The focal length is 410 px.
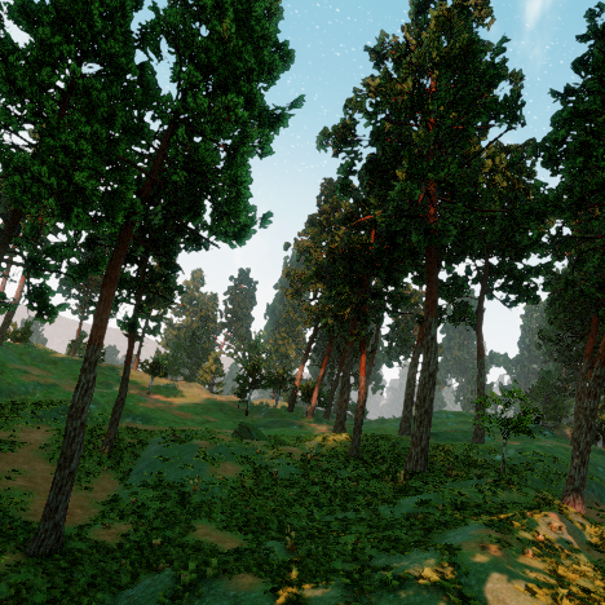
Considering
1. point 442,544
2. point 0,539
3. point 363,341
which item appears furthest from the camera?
point 363,341

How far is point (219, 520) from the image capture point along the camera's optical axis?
18.2 meters

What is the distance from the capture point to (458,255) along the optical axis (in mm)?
43938

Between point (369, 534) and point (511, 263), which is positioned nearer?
point (369, 534)

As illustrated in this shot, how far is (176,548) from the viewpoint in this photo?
14.9 m

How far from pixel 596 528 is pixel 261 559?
1620 centimetres

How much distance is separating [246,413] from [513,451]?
1084 inches

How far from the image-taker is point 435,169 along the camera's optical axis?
25364 mm

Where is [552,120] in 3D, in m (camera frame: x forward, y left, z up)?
(27.59, -15.02, 10.93)

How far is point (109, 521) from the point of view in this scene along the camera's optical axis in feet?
55.6

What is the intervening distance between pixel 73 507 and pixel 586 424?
2613 centimetres

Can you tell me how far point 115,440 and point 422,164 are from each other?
93.8ft

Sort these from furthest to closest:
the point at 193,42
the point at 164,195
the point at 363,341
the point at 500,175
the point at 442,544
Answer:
the point at 500,175 > the point at 363,341 > the point at 164,195 > the point at 193,42 > the point at 442,544

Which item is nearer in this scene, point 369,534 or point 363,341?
point 369,534

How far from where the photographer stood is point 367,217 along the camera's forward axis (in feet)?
110

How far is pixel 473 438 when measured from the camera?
3695cm

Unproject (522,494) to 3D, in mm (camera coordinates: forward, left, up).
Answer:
(20457, -10431, -9304)

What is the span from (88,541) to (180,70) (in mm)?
18927

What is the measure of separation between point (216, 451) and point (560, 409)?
68643mm

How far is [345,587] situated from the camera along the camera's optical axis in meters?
10.5

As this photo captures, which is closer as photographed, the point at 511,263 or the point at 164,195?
the point at 164,195

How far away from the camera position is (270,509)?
20304 millimetres

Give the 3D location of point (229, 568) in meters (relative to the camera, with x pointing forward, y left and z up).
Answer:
(11.95, 2.26, -8.11)
